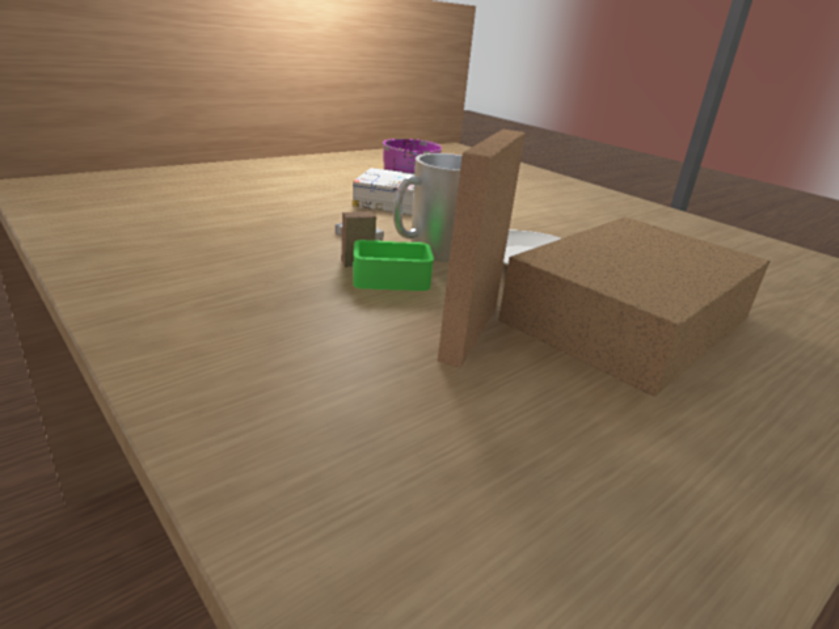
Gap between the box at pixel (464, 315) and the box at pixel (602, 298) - 0.8 centimeters
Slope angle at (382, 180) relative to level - 2°
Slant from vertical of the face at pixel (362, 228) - 0°
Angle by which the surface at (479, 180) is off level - 90°
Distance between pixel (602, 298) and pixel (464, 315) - 11.6 centimeters
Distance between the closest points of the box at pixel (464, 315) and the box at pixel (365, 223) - 13.5 centimeters
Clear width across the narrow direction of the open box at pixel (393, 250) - 4.6 centimeters
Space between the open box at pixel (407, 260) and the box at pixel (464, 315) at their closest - 5.4 centimeters
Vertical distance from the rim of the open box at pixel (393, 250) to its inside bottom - 2.9 centimeters
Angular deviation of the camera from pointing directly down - 62°
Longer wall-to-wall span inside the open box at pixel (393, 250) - 7.3 centimeters
